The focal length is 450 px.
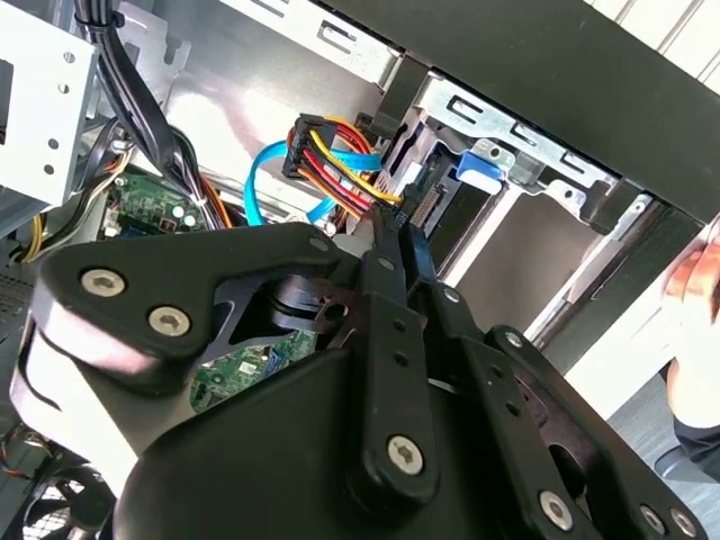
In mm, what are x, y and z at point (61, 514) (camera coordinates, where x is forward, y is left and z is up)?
(329, 222, -185)

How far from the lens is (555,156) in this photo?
15.6cm

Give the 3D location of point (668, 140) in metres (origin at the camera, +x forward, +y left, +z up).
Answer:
(0.150, -0.106, 0.043)

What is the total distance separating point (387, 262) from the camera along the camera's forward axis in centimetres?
12.4

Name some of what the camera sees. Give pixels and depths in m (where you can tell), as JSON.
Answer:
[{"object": "blue ribbon cable", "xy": [250, 189]}, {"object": "black connector", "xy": [425, 208], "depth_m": 0.183}]

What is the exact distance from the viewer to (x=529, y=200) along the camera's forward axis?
10.73 inches

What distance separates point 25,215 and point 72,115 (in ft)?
0.272

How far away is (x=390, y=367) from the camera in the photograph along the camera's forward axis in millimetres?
80

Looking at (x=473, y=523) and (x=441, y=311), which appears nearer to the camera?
(x=473, y=523)

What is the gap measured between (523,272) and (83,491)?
358mm

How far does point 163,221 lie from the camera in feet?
1.050

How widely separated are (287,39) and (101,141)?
0.131 m

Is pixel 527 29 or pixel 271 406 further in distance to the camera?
pixel 527 29

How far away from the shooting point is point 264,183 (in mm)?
331

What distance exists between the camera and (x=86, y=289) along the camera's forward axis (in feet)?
0.223

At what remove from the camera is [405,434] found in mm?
67

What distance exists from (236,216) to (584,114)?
202 mm

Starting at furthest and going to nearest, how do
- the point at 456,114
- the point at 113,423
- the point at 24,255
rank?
the point at 24,255
the point at 456,114
the point at 113,423
